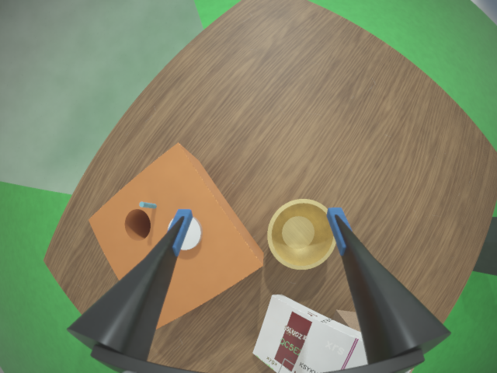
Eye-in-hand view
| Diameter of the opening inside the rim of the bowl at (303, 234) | 7.1 cm |
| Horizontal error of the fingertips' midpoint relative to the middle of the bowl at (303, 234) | 5.1 cm |
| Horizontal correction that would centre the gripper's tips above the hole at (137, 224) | 13.1 cm |
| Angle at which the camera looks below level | 81 degrees |
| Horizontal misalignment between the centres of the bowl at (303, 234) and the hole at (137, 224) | 17.7 cm |
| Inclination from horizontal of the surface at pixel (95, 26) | 90 degrees |
